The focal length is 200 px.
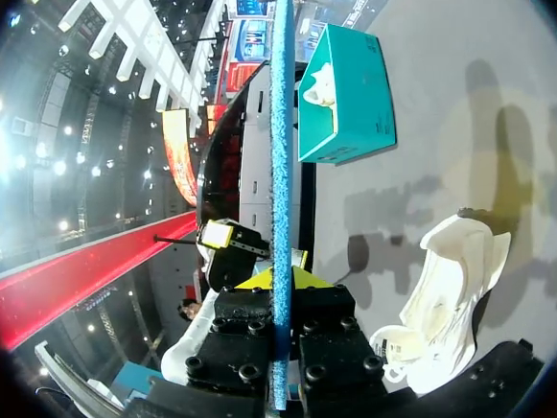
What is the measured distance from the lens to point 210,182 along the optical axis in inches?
104.04

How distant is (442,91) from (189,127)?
6838 mm

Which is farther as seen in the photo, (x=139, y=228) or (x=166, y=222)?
(x=166, y=222)

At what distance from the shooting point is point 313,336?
0.218 ft

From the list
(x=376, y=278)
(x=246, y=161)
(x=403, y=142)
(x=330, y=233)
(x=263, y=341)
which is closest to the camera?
(x=263, y=341)

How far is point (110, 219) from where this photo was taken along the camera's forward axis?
13.444ft

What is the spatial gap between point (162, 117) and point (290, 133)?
7189 millimetres

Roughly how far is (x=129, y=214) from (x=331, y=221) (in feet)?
19.935

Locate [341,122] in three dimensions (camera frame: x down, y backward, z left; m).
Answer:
(-0.158, -0.335, -0.116)

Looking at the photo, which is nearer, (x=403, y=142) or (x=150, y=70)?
(x=403, y=142)

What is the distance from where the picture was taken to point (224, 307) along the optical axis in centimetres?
7.8

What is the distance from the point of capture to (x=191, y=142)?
5848 millimetres

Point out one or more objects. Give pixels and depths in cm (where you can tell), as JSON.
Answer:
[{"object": "insole", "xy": [280, 116], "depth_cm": 6.1}, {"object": "shoe", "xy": [452, 295]}]

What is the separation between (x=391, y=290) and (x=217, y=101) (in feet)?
22.569

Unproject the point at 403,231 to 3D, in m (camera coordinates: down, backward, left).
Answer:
(0.049, -0.347, -0.246)

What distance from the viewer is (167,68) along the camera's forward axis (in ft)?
15.998

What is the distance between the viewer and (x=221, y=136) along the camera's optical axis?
2535mm

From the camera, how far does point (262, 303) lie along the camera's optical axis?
0.082 m
